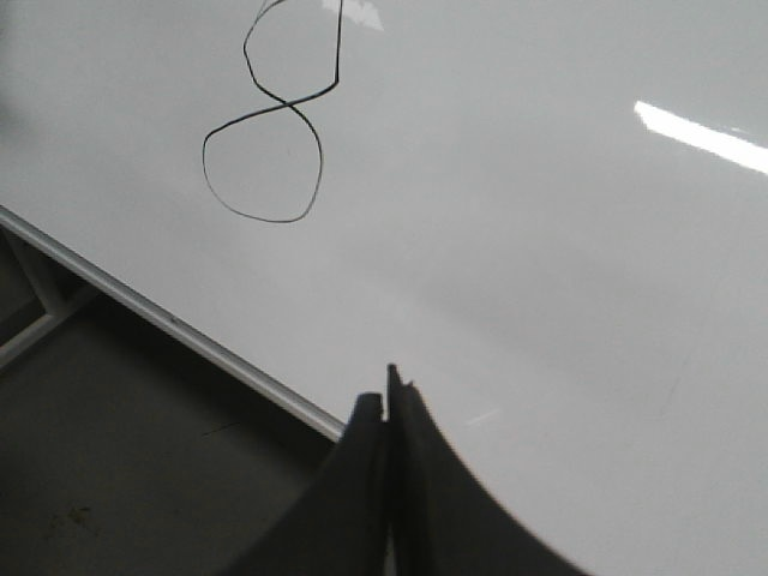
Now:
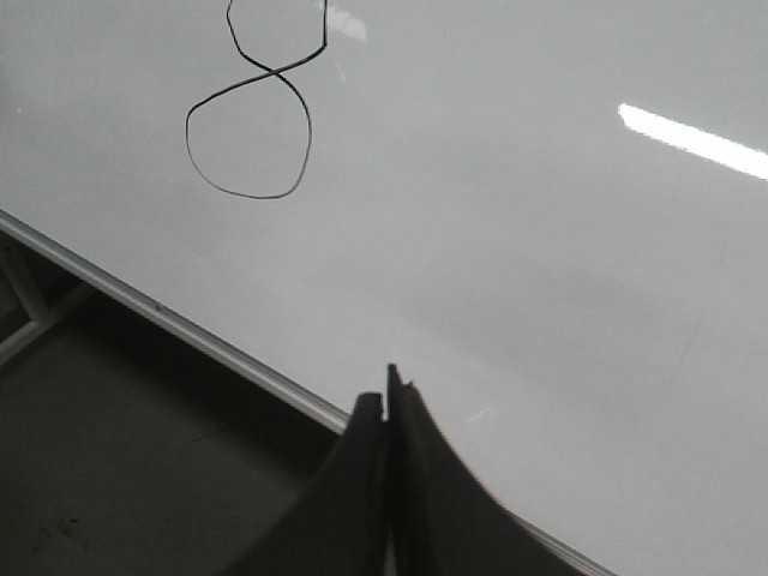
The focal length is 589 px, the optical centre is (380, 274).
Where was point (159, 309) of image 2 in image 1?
[173, 321]
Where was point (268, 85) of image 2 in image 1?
[282, 116]
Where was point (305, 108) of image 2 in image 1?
[317, 139]
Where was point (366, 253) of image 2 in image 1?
[371, 279]
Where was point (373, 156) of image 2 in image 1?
[380, 189]
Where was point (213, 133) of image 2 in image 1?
[228, 158]
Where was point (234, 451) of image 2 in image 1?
[241, 446]
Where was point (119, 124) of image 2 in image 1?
[139, 144]
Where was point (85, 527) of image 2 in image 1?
[96, 515]
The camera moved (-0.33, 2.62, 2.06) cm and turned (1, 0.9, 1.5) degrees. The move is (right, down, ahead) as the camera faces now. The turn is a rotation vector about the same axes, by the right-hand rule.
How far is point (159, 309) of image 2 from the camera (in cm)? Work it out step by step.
Same point in image 1: (173, 321)
Lens distortion: small
With the camera's turn undone = (173, 321) rotated by (-1, -0.9, -1.5) degrees = (164, 337)
Parallax in y = 337 − 309 = 28 px
Pixels from centre = 337 − 274 = 63 px
Depth = (focal length × move down − pixels from centre × move ahead) / parallax = (589 × 2.62 − 63 × 2.06) / 28 = (1543.18 − 129.78) / 28 = 1413.4 / 28 = 50.5 cm
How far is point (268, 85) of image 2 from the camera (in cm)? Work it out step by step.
Same point in image 1: (282, 116)
Lens distortion: small
With the camera's turn undone = (282, 116) rotated by (-1, -0.9, -1.5) degrees = (269, 129)
Parallax in y = 129 − 85 = 44 px
Pixels from centre = 129 − 274 = -145 px
Depth = (focal length × move down − pixels from centre × move ahead) / parallax = (589 × 2.62 − (-145) × 2.06) / 44 = (1543.18 − (-298.7)) / 44 = 1841.88 / 44 = 41.9 cm
